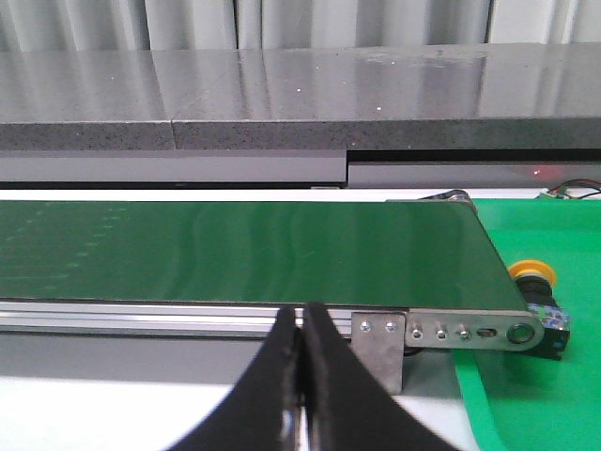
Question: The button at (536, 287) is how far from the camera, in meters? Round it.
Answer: 0.37 m

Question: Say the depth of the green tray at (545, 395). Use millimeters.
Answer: 313 mm

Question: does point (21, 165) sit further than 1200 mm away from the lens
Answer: no

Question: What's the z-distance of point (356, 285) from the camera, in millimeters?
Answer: 316 mm

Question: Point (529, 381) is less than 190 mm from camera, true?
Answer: no

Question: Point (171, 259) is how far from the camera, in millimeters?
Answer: 352 mm

